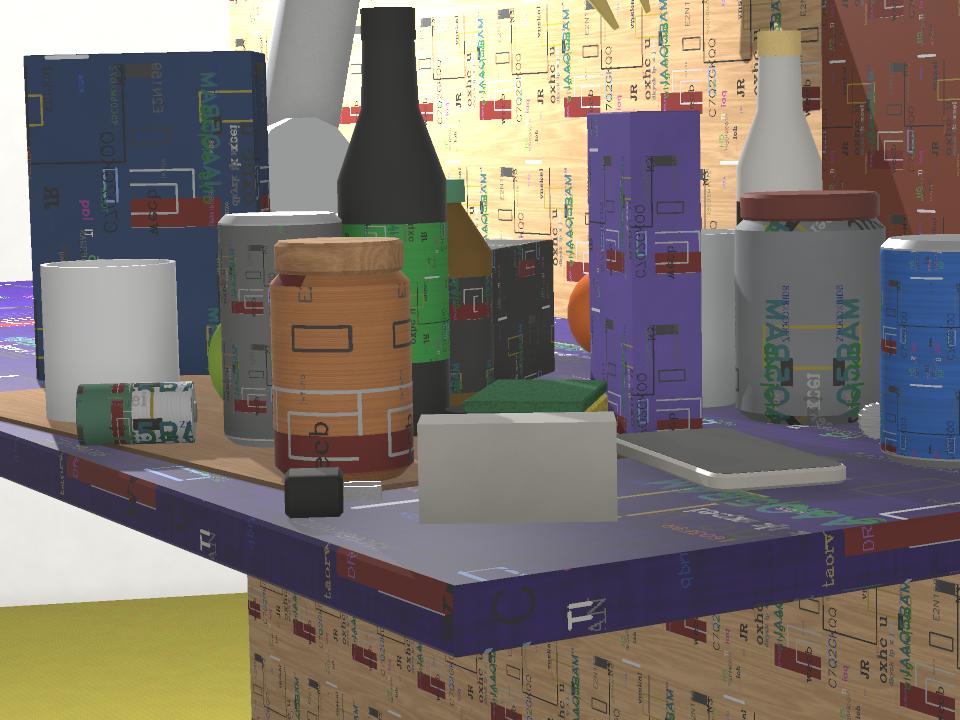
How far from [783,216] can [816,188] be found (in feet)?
0.948

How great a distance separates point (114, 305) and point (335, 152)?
48.9cm

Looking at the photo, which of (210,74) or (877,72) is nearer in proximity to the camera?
(877,72)

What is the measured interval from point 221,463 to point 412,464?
0.321 feet

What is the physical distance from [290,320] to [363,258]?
0.148ft

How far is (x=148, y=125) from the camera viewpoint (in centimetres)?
145.0

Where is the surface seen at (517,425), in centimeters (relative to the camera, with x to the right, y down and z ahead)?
(1.6, 2.8, 89.9)

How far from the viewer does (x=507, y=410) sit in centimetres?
99.2

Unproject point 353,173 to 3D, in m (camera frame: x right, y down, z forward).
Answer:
(-0.068, -0.100, 1.140)

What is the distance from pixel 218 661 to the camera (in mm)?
4043

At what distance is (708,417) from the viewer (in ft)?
4.007

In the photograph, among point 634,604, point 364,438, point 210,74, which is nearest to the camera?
point 634,604

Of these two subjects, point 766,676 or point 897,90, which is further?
point 766,676

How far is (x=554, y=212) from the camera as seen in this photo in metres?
2.046

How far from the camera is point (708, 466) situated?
97.6 cm

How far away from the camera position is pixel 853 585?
88.0 centimetres

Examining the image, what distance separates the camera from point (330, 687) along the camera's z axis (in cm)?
254.0
